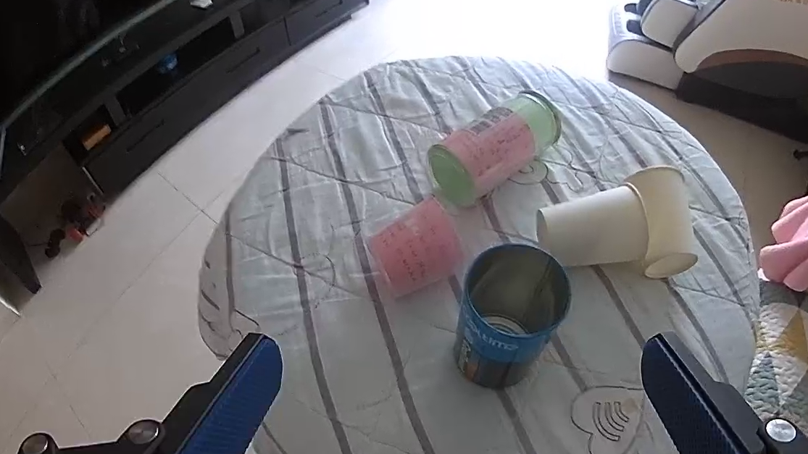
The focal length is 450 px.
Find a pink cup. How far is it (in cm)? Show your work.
Location: (414, 247)
Opposite edges: (382, 274), (454, 225)
Span in the image = sqrt((454 - 382)**2 + (274 - 225)**2) = 87 px
True span ~ 6.7 cm
Distance from the camera = focal length * true span / span in the image = 450 * 6.7 / 87 = 34.7 cm
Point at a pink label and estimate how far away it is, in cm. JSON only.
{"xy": [494, 150], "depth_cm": 40.3}
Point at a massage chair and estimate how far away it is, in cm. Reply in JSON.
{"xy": [773, 23], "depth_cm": 125.3}
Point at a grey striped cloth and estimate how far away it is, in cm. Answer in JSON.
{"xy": [396, 429], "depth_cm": 29.7}
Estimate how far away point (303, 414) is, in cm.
30.0
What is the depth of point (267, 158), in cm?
46.4
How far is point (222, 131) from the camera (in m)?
1.507
